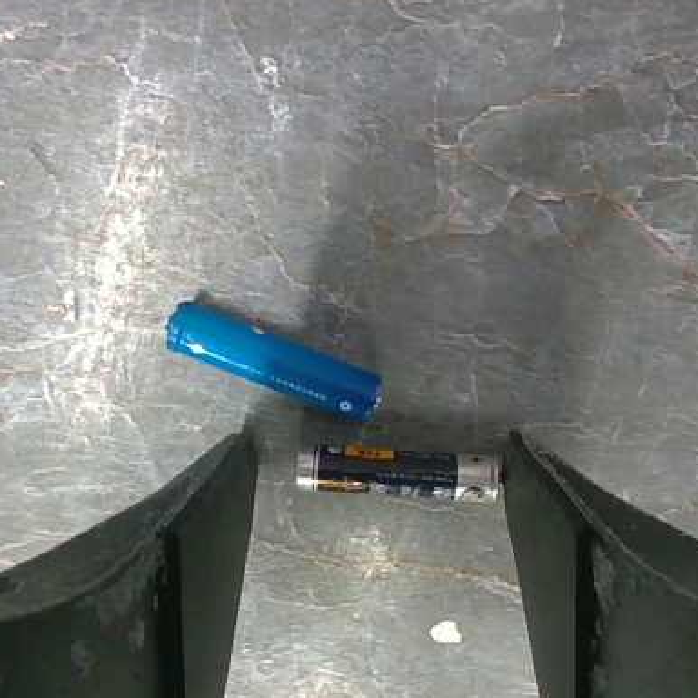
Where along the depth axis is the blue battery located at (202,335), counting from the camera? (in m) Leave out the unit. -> 0.136
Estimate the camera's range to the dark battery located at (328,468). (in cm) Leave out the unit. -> 14.7
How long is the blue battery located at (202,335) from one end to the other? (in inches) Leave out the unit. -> 1.7
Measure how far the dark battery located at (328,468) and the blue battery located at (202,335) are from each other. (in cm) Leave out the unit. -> 3.7
